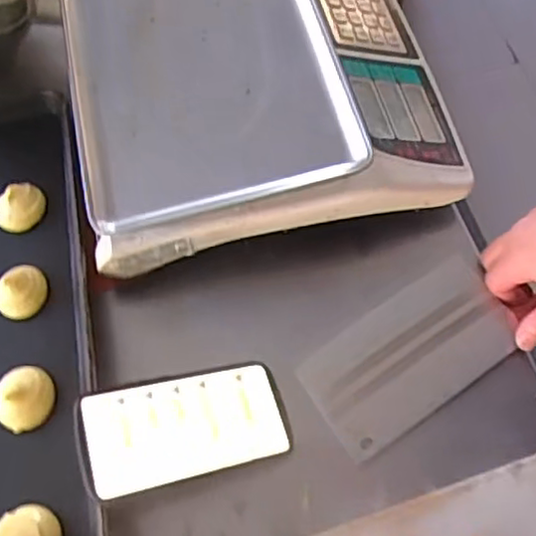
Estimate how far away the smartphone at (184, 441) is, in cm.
51.7
